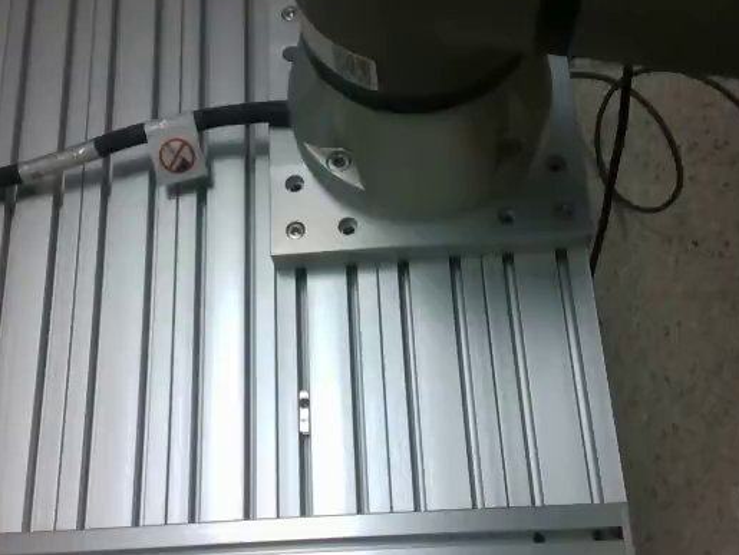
How far is it from the spot at (626, 148) over to the spot at (75, 36)? (in millimeters) 1078 millimeters.
Tell me how far into the scene the spot at (75, 36) sits, measured from the camera. (in millimeters) 594 millimeters.
Give me the range from the camera to the spot at (639, 121). (in millimeters) 1492 millimeters.
